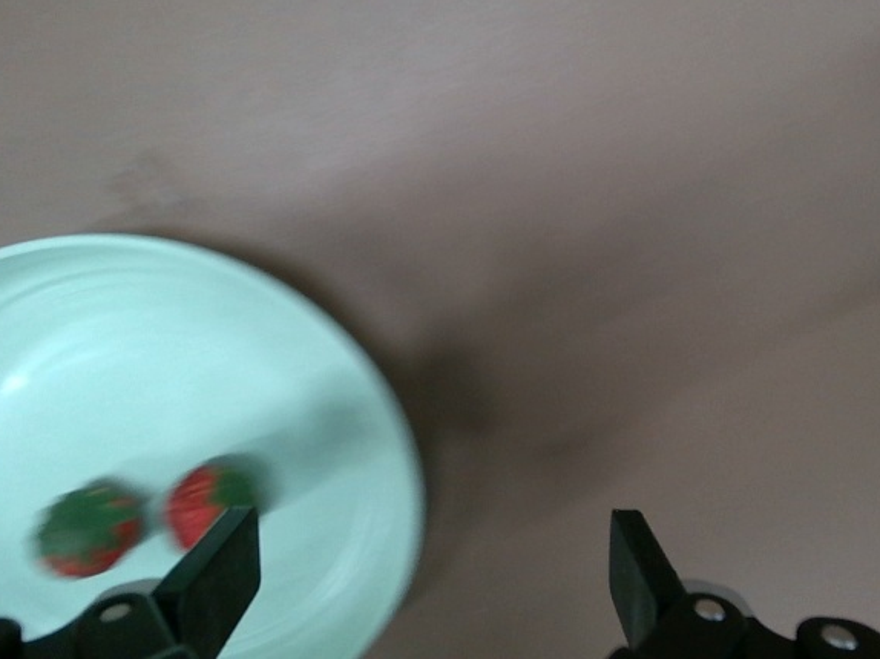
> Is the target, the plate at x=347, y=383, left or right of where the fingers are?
Left!
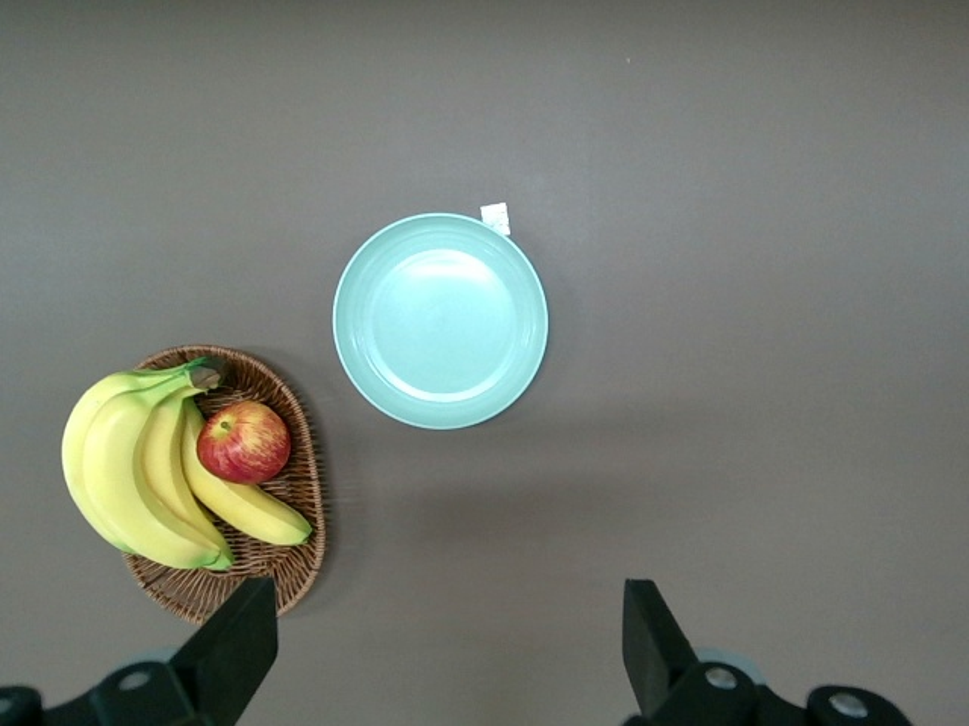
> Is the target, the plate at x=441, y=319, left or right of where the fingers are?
Left!
